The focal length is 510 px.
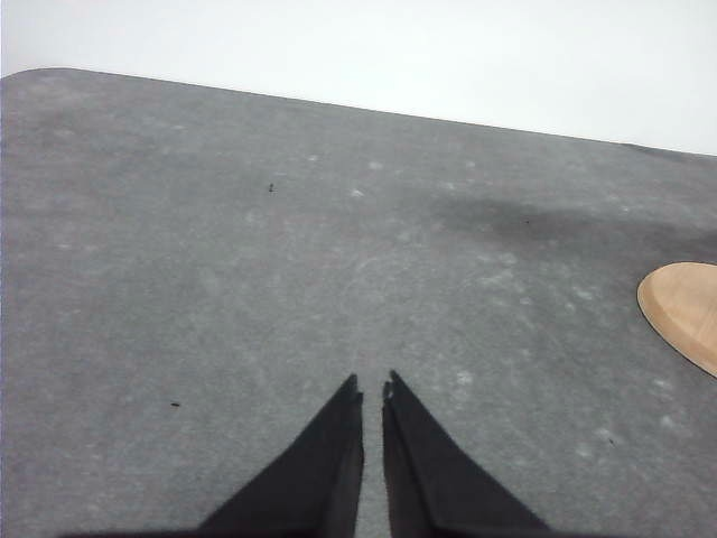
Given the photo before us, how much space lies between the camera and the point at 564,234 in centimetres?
46.4

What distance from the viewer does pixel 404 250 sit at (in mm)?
401

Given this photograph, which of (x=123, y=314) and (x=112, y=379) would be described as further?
(x=123, y=314)

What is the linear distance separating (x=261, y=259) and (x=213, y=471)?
16.9 centimetres

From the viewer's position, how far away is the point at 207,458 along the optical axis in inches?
8.90

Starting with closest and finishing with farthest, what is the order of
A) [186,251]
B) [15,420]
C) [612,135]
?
[15,420] < [186,251] < [612,135]

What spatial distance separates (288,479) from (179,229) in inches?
13.13

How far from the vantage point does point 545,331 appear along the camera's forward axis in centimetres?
33.9

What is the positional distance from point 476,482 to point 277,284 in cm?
27.4

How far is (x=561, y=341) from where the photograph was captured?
0.333m

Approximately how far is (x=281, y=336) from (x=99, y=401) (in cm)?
9.7

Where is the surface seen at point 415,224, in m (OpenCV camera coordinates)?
(0.036, -0.038, 0.439)

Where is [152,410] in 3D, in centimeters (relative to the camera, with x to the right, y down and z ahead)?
(-10.5, 6.8, 24.3)

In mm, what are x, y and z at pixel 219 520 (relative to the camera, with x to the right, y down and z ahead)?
(-21, 35, 70)

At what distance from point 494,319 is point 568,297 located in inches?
2.89

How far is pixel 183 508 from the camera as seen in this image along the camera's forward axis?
20.6 centimetres

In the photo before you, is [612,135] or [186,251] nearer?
[186,251]

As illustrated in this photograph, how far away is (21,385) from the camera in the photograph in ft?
0.803

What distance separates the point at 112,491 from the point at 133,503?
1.1cm

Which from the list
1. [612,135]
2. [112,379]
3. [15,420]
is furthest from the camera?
[612,135]

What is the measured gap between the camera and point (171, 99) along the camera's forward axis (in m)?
0.622

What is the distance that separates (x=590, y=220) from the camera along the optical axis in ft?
1.637

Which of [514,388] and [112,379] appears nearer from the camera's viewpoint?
[112,379]
